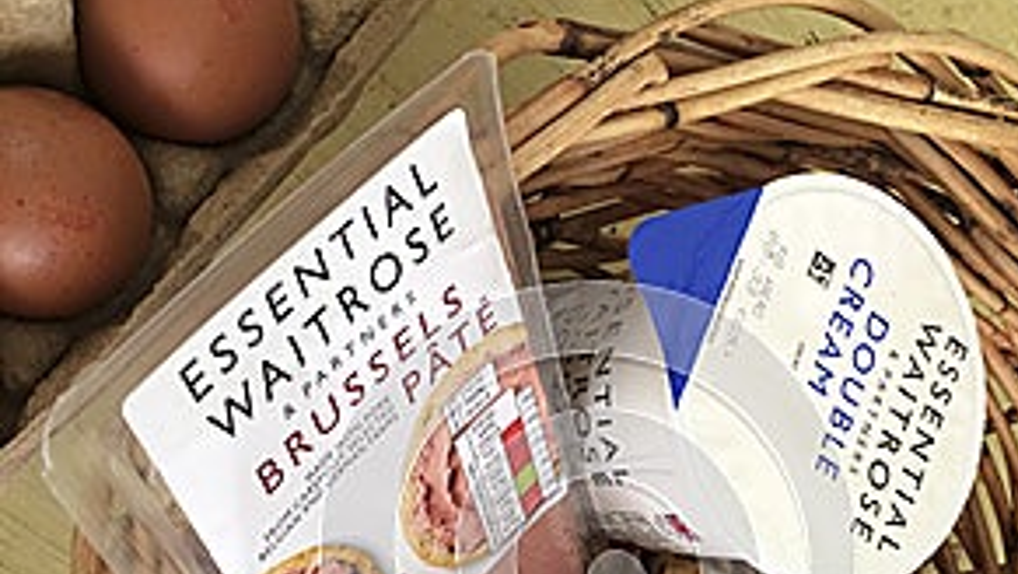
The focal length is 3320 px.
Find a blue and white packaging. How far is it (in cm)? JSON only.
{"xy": [781, 386], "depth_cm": 75.9}
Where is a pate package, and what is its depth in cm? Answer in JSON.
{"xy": [334, 421], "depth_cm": 69.4}
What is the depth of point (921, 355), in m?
0.766
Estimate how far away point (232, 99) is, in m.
0.709
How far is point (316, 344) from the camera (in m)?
0.681
